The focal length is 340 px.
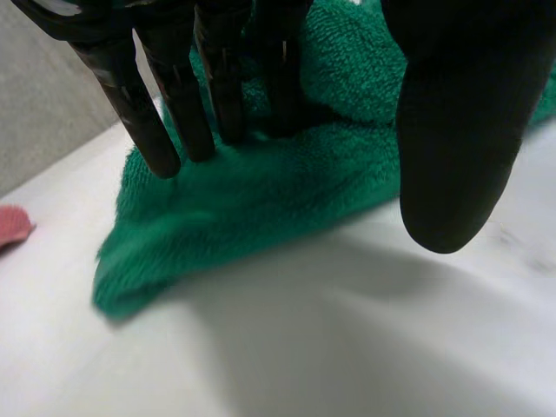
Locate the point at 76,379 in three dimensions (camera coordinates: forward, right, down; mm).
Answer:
(158, -94, 78)

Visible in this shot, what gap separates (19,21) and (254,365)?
0.656 m

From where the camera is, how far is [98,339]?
0.564 feet

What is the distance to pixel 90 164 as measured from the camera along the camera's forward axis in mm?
458

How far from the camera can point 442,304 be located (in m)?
0.124

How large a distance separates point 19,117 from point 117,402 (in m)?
0.587

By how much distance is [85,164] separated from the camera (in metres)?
0.472

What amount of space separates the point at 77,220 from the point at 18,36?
1.367ft

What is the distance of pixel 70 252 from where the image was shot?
26.0cm

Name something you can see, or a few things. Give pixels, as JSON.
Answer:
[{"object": "green towel", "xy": [261, 200]}]

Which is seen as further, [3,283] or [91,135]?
[91,135]

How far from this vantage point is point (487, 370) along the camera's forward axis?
4.09 inches

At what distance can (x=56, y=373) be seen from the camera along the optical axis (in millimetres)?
165

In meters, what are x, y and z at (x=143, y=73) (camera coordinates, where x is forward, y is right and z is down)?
(0.645, -0.257, -0.263)

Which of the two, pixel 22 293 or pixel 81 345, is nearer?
pixel 81 345

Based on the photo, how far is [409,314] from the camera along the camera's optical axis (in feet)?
0.408

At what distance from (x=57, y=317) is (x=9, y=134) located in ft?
1.624

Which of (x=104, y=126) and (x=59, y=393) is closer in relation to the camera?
(x=59, y=393)
